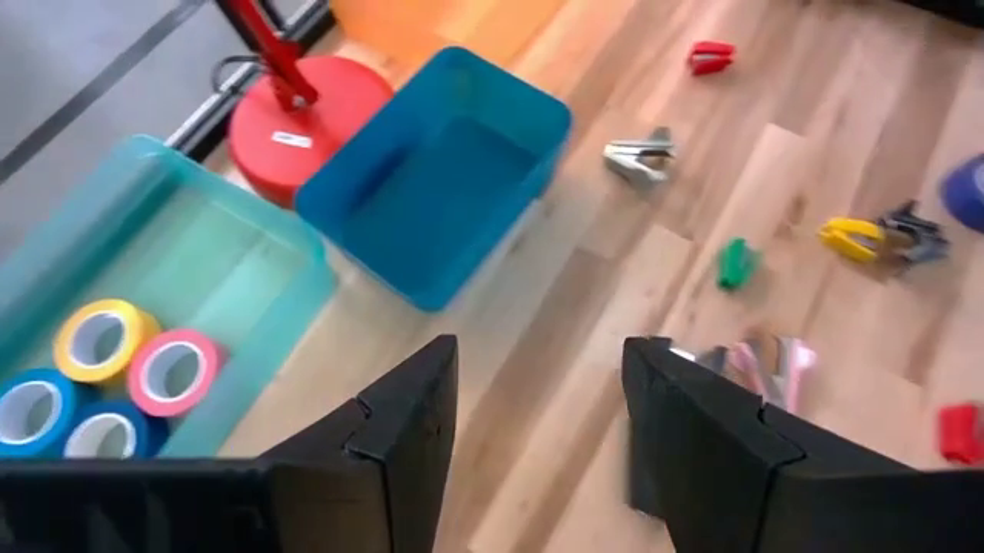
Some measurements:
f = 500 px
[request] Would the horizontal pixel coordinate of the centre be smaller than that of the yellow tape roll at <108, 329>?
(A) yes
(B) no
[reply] B
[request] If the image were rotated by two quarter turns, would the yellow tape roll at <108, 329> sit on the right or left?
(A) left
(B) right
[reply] B
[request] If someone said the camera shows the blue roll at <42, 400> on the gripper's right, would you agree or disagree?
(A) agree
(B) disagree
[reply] B
